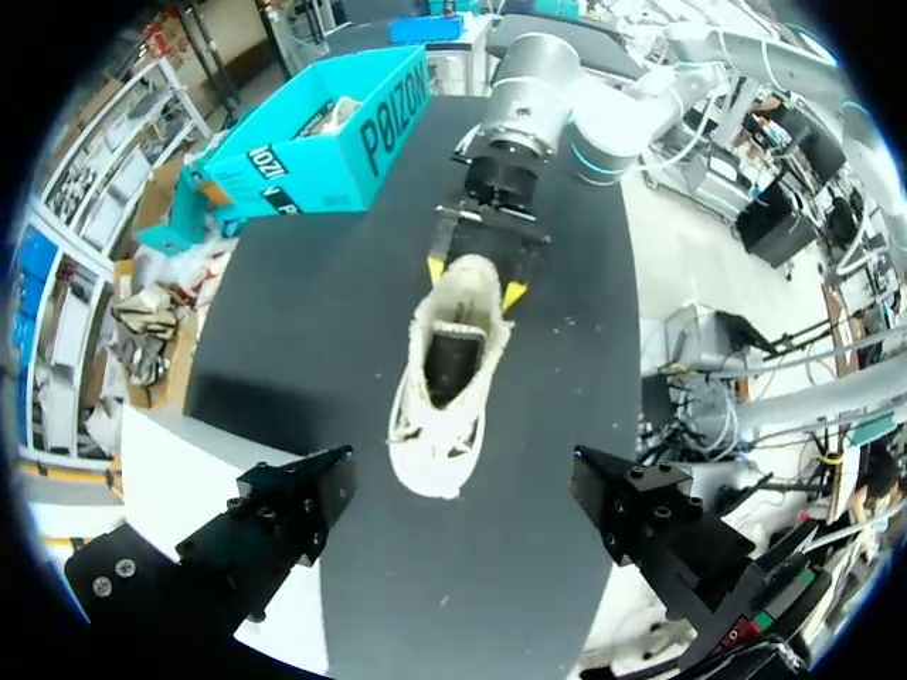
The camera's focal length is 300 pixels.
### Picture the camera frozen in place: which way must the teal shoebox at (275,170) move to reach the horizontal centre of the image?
right

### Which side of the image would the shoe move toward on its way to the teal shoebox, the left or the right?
left

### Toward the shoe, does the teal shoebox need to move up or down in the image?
down

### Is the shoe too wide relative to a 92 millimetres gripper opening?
no

